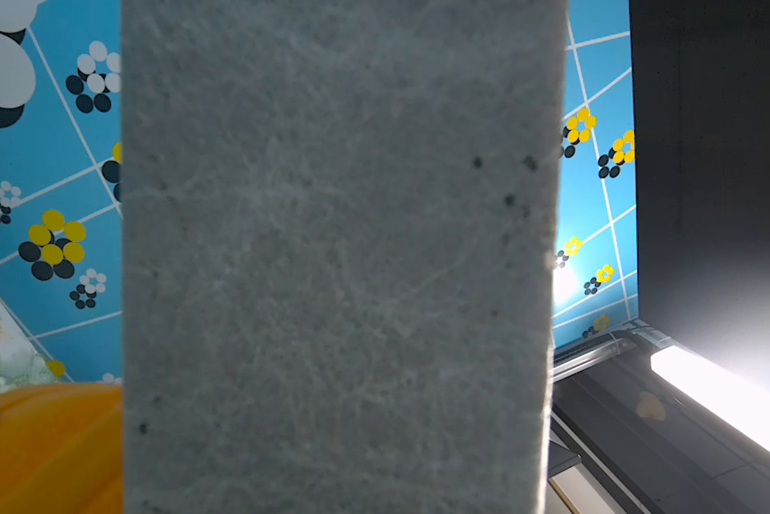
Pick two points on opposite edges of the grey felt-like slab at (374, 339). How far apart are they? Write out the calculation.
Physical size ≈ 6.2 cm
Edge pixels: (124, 339), (548, 339)
Size in the image = 548 - 124 = 424 px
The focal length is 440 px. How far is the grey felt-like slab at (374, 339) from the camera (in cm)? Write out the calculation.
Depth = focal length * physical size / size in the image = 440 * 6.2 / 424 = 6.4 cm
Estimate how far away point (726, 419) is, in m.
0.61
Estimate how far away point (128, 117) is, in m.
0.06
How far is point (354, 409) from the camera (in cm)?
6.7
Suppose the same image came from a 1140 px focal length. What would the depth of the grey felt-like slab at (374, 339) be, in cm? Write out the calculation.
Depth = focal length * physical size / size in the image = 1140 * 6.2 / 424 = 16.7 cm
